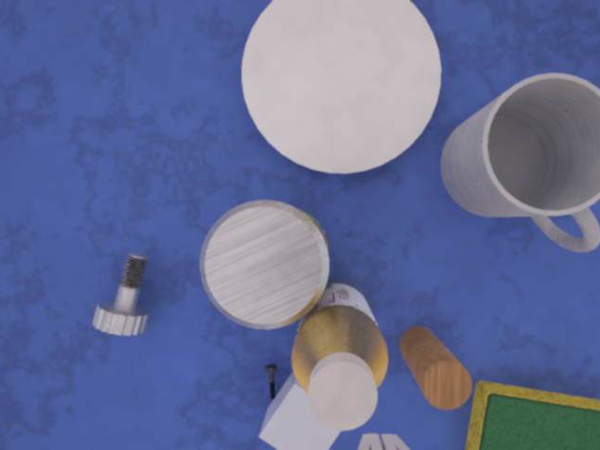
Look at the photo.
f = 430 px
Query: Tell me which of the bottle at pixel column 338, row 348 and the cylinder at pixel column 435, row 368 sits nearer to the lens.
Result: The bottle
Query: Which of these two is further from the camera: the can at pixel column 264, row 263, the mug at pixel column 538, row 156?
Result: The mug
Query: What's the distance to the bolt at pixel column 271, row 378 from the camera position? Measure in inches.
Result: Roughly 13.6 in
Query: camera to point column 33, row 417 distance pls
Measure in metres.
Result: Roughly 0.367 m
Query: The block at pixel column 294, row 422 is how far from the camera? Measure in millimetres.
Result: Roughly 306 mm
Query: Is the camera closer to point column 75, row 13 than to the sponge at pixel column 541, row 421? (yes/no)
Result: No
